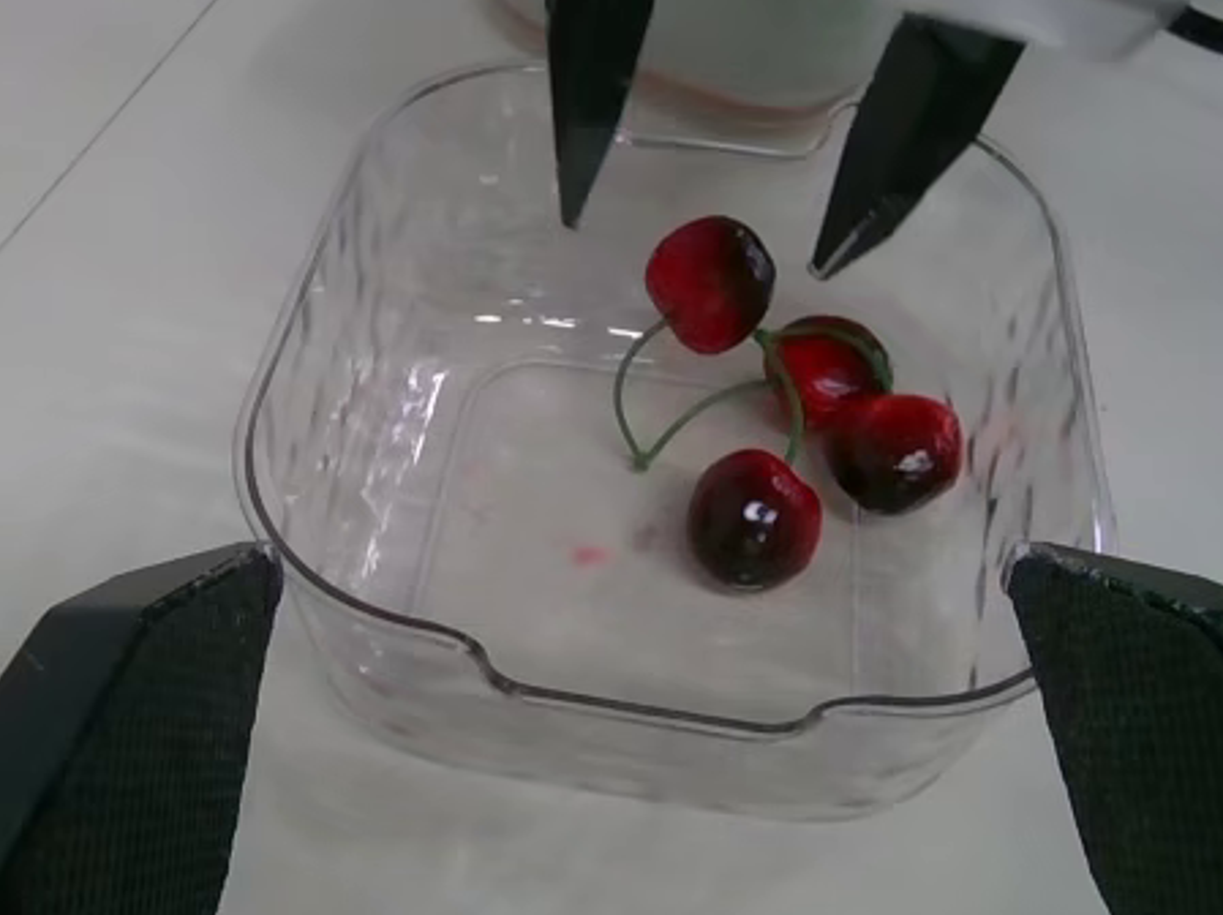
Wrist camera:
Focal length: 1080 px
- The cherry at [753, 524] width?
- around 0.031 m
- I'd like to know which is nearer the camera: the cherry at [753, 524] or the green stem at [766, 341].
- the cherry
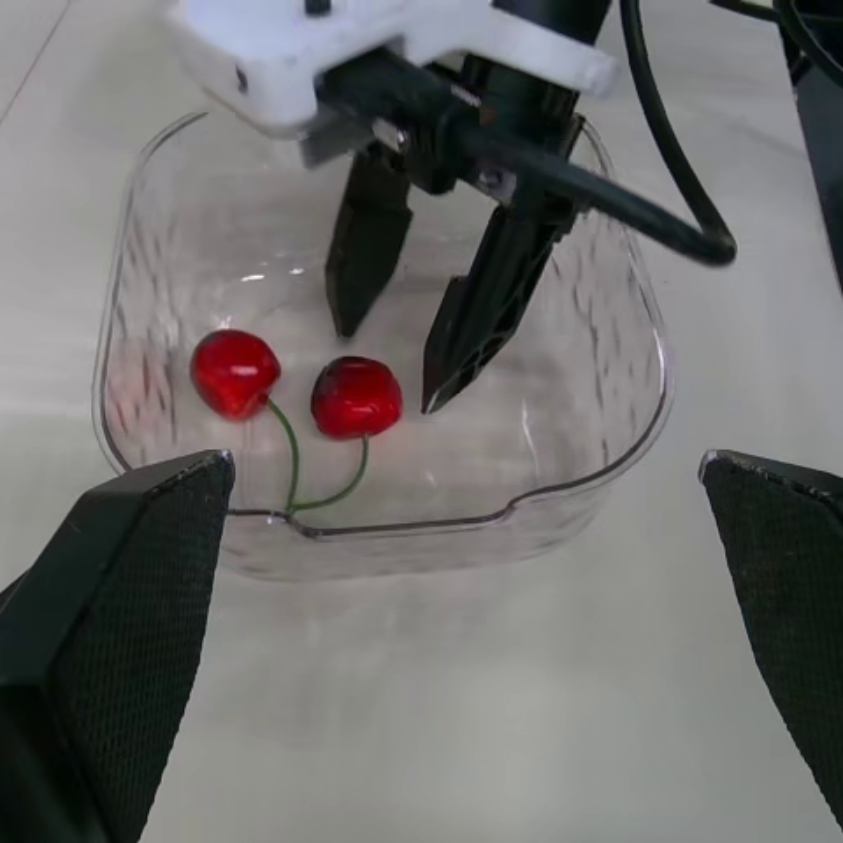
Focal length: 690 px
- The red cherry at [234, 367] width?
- around 0.029 m
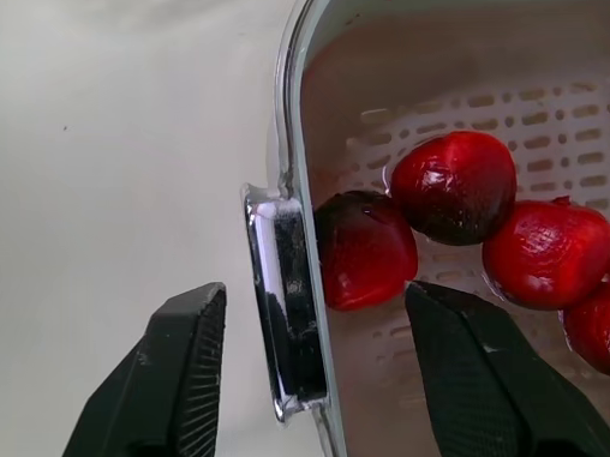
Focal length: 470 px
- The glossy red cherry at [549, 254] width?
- around 0.028 m
